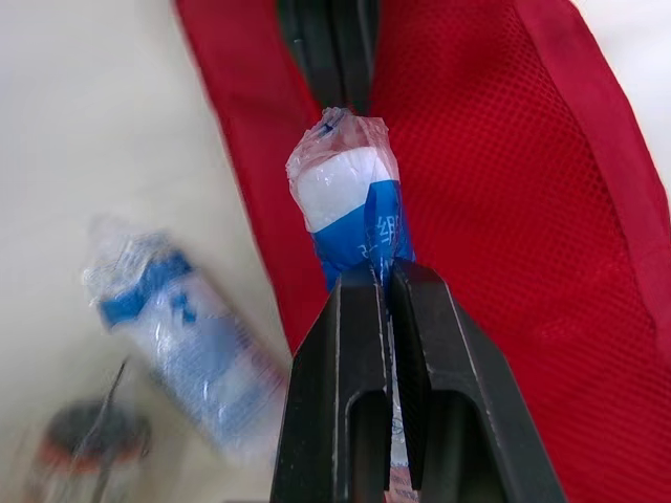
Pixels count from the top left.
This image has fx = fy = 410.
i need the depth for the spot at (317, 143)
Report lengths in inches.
4.2 inches
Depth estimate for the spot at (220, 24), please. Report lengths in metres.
0.146 metres
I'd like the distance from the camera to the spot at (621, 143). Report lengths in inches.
7.0 inches
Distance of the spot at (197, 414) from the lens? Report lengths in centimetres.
12.5 centimetres
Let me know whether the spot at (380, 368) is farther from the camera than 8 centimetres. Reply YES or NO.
NO
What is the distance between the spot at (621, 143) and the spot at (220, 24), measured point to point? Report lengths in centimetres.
17.2 centimetres
